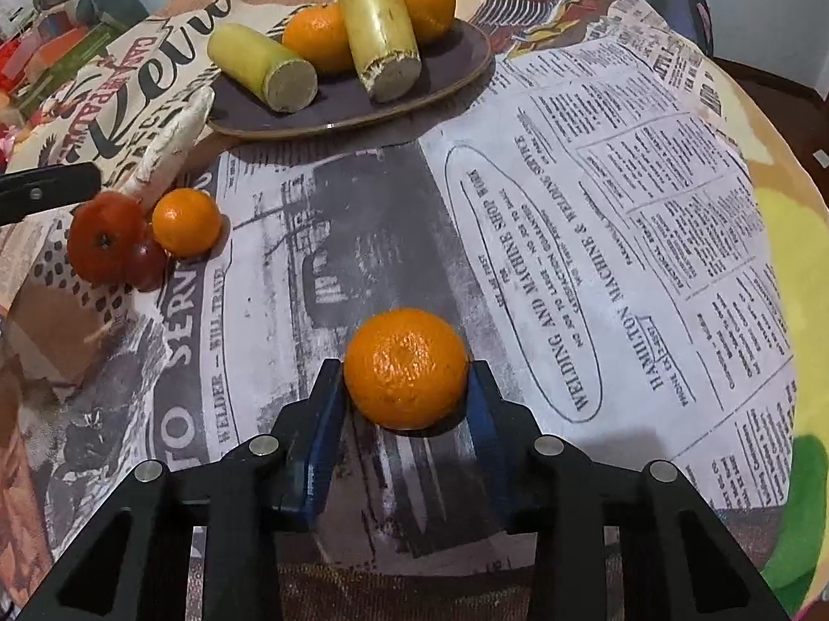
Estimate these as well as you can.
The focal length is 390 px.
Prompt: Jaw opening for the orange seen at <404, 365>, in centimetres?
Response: around 3.5 cm

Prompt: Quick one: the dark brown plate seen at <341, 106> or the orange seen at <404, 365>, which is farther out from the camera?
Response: the dark brown plate

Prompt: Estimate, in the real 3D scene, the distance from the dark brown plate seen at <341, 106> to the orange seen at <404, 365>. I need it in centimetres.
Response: around 16.8 cm

